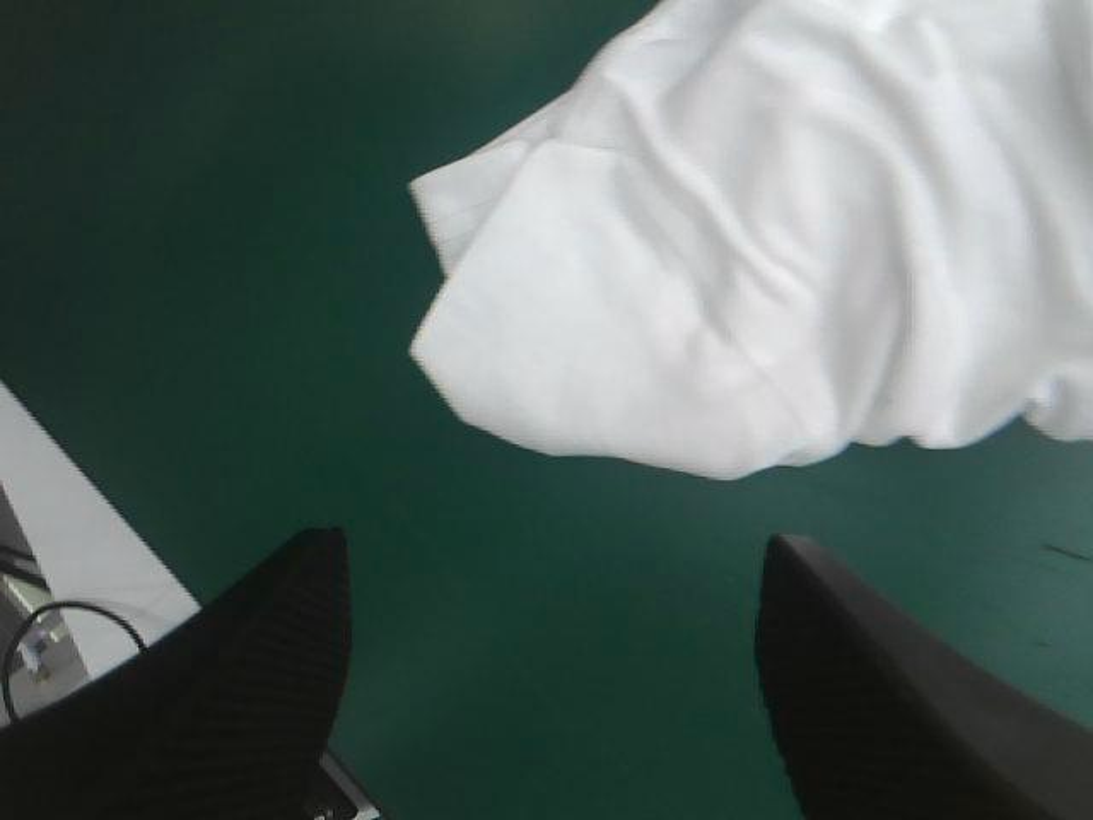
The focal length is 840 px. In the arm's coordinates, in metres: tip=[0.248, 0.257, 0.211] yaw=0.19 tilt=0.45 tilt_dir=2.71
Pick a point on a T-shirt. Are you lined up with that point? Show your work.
T-shirt: at (752, 291)
Going straight down, the gripper lands at: (704, 450)
Gap right in the image ≈ 0.010 m
Gap up in the image ≈ 0.044 m
Image right, in the arm's axes = (cos(yaw), sin(yaw)) = (cos(0.19), sin(0.19)) = (0.982, 0.189)
Image up, in the arm's axes = (-sin(yaw), cos(yaw)) = (-0.189, 0.982)
Move = gap right · image right + gap up · image up = 0.010 · (0.982, 0.189) + 0.044 · (-0.189, 0.982) = (0.002, 0.045) m
Target = tip + move = (0.248, 0.257) + (0.002, 0.045) = (0.250, 0.302) m
Length of the move = √(0.002² + 0.045²) = 0.045 m
Lined up (within 0.02 m)? 0.045 ≥ 0.02, so no
